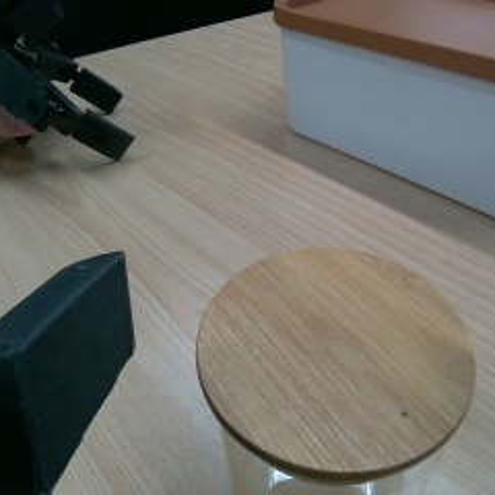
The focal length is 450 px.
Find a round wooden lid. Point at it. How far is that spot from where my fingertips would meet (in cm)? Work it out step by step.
Where the fingertips would meet: pixel (320, 281), depth ~ 11.2 cm
Round wooden lid: pixel (335, 361), depth ~ 10.5 cm
Forward = object depth - fingertip depth = 10.5 - 11.2 = -0.7 cm
Right of the fingertips ~ 0.3 cm
Down from the fingertips ~ 1.8 cm
Distance = sqrt(forward**2 + right**2 + down**2) = sqrt((-0.7)**2 + 0.3**2 + 1.8**2) = 2.0 cm
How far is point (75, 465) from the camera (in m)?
0.17
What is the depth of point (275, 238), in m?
0.27
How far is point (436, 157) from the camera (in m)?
0.29
